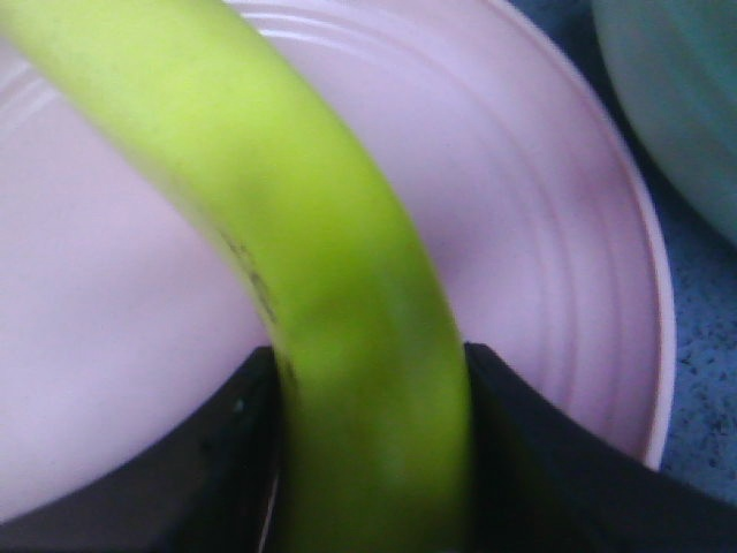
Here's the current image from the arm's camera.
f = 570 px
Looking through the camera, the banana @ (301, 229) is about 0.092 m away.
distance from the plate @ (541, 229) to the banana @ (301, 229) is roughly 0.077 m
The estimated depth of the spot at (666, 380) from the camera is 0.128 m.
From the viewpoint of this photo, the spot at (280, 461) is 0.099 m away.
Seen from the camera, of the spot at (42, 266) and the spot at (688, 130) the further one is the spot at (42, 266).
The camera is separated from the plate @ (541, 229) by 0.146 m.
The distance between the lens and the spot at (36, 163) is 0.151 m.
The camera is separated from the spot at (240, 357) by 0.138 m.
